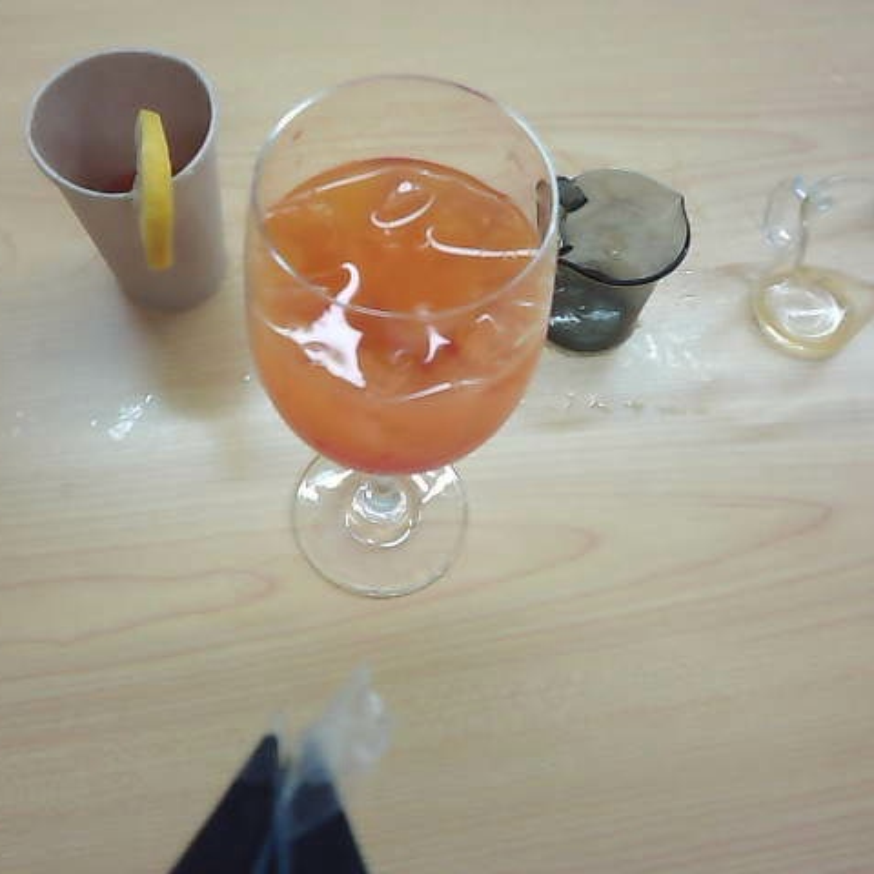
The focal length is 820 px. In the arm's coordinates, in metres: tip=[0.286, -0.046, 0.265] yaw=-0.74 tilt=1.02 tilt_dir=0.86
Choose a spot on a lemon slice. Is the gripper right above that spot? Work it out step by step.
Lemon slice: at (155, 173)
Where the gripper would land: (357, 863)
Gap right in the picture ~ -0.069 m
Gap up in the picture ~ 0.197 m
Picture right, in the arm's axes = (cos(yaw), sin(yaw)) = (cos(-0.74), sin(-0.74)) = (0.738, -0.674)
Picture up, in the arm's axes = (-sin(yaw), cos(yaw)) = (0.674, 0.738)
Move = gap right * picture right + gap up * picture up = -0.069 * (0.738, -0.674) + 0.197 * (0.674, 0.738) = (0.082, 0.192) m
Target = tip + move = (0.286, -0.046) + (0.082, 0.192) = (0.368, 0.146) m
Distance to move = sqrt(0.082**2 + 0.192**2) = 0.209 m
Lined up (within 0.02 m)? 0.209 >= 0.02, so no
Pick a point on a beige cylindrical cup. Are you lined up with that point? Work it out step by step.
Beige cylindrical cup: at (82, 117)
Where the gripper would land: (357, 863)
Gap right in the picture ~ -0.118 m
Gap up in the picture ~ 0.267 m
Picture right, in the arm's axes = (cos(yaw), sin(yaw)) = (cos(-0.74), sin(-0.74)) = (0.738, -0.674)
Picture up, in the arm's axes = (-sin(yaw), cos(yaw)) = (0.674, 0.738)
Move = gap right * picture right + gap up * picture up = -0.118 * (0.738, -0.674) + 0.267 * (0.674, 0.738) = (0.093, 0.277) m
Target = tip + move = (0.286, -0.046) + (0.093, 0.277) = (0.379, 0.231) m
Distance to move = sqrt(0.093**2 + 0.277**2) = 0.292 m
Lined up (within 0.02 m)? 0.292 >= 0.02, so no
